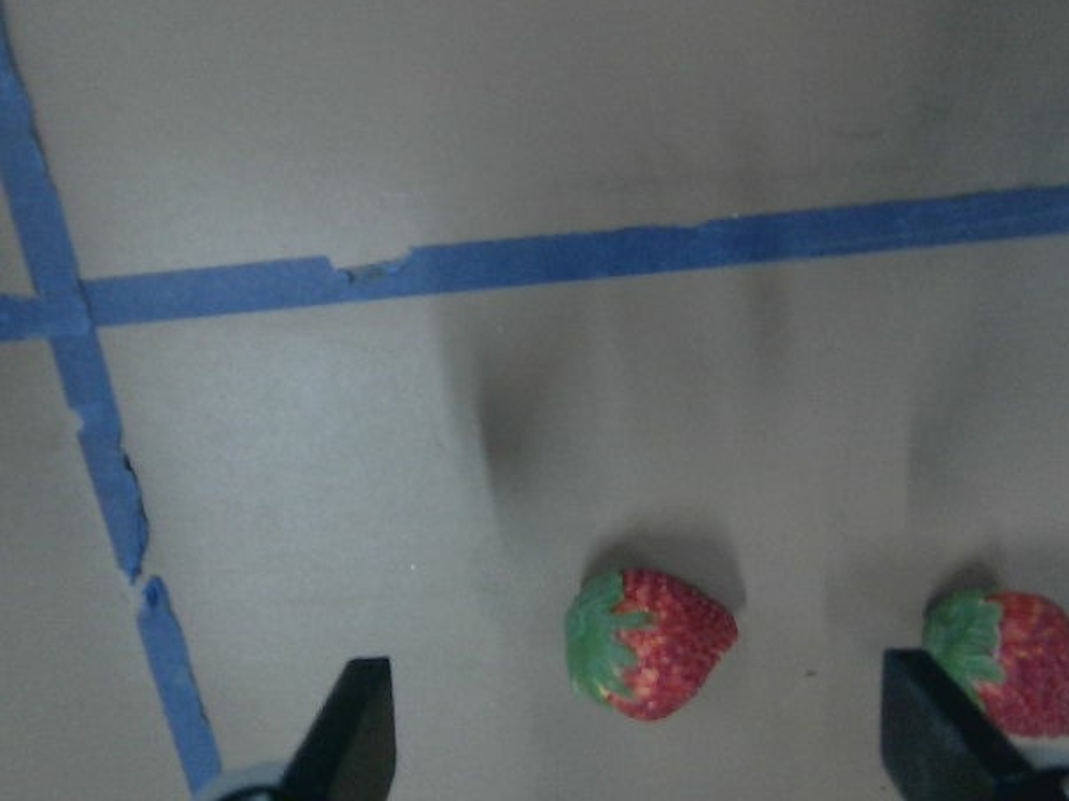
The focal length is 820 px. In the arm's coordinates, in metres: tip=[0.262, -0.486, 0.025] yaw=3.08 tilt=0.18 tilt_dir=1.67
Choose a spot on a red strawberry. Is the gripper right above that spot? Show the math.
Red strawberry: at (647, 637)
Spot straight below the gripper: (629, 655)
Gap right in the picture ≈ 0.004 m
Gap up in the picture ≈ 0.002 m
Picture right, in the arm's axes = (cos(yaw), sin(yaw)) = (cos(3.08), sin(3.08)) = (-0.998, 0.062)
Picture up, in the arm's axes = (-sin(yaw), cos(yaw)) = (-0.062, -0.998)
Move = gap right × picture right + gap up × picture up = 0.004 × (-0.998, 0.062) + 0.002 × (-0.062, -0.998) = (-0.004, -0.002) m
New position = tip + move = (0.262, -0.486) + (-0.004, -0.002) = (0.258, -0.488) m
Length of the move = √((-0.004)² + (-0.002)²) = 0.004 m
Lined up (within 0.02 m)? 0.004 < 0.02, so yes
